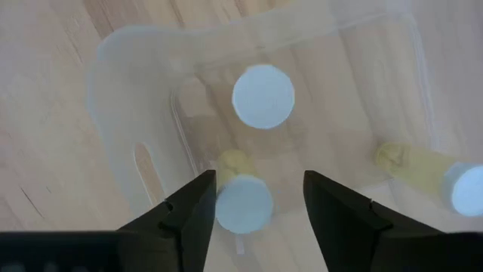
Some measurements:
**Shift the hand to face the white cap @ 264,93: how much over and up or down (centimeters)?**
0.1 centimetres to the left and 3.7 centimetres up

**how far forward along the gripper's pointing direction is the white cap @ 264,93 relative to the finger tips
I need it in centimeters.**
0.7 centimetres

